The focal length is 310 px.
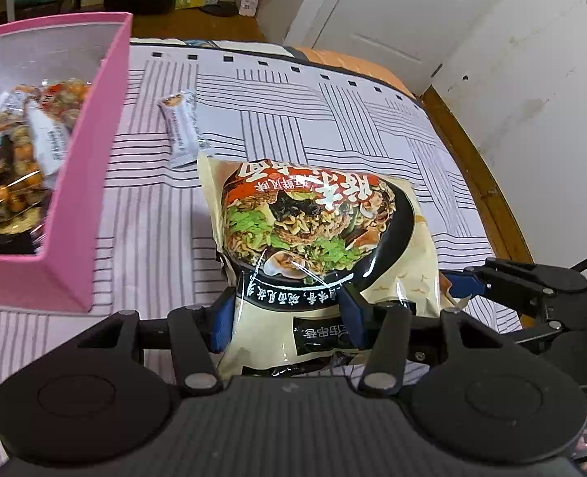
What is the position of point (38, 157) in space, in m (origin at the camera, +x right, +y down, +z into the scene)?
(-0.193, -0.058, 0.166)

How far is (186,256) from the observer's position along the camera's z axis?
0.830 ft

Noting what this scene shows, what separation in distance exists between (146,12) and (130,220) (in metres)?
1.492

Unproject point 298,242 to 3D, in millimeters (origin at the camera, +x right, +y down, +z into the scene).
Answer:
(3, 2, 162)

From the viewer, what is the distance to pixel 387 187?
19.4 cm

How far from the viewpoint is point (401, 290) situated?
16.4 centimetres

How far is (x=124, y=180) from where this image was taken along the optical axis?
26.1cm

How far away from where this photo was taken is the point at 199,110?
1.090ft

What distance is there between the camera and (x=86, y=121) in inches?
6.42

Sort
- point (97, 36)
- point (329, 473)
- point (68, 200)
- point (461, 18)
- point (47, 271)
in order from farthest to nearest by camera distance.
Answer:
point (461, 18) > point (97, 36) > point (68, 200) > point (47, 271) > point (329, 473)

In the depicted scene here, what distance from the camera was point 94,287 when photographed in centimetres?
21.0

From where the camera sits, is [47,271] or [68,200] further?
[68,200]

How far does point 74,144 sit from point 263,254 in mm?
135

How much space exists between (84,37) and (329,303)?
1.216ft

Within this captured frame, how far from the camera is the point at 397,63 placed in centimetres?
142.7

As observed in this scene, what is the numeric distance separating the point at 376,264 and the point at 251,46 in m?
0.484

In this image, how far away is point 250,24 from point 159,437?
1.782 m

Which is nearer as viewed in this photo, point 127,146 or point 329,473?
point 329,473

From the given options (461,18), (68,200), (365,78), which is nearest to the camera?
(68,200)

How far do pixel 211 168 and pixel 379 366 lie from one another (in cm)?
15.2

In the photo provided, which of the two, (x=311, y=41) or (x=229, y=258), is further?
(x=311, y=41)

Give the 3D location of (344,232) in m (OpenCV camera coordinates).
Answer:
(0.029, -0.004, 0.174)

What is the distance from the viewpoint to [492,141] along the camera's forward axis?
1.354m
